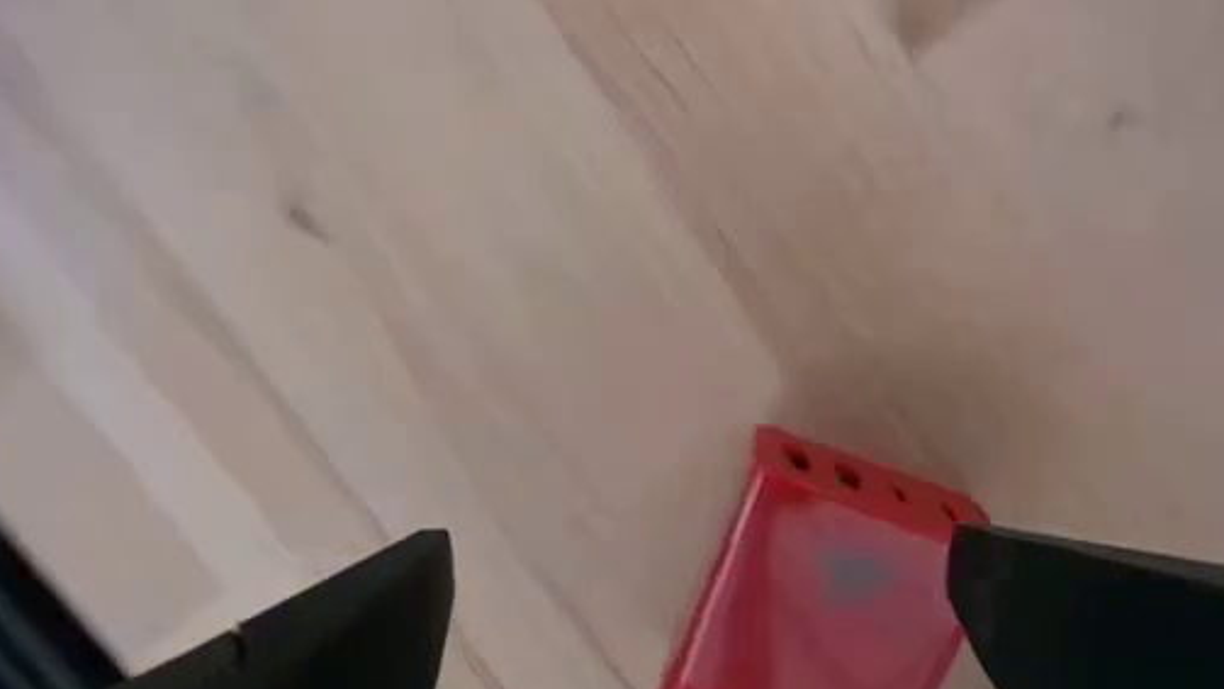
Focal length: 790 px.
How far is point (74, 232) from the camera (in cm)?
17.3
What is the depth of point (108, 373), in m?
0.182
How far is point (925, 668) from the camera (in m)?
0.135
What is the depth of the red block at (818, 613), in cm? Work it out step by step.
True span ~ 4.3 cm
Edges: (710, 572), (949, 663)
Span in the image = sqrt((949 - 710)**2 + (663 - 572)**2) = 256 px
Distance from the camera = focal length * true span / span in the image = 790 * 4.3 / 256 = 13.3 cm
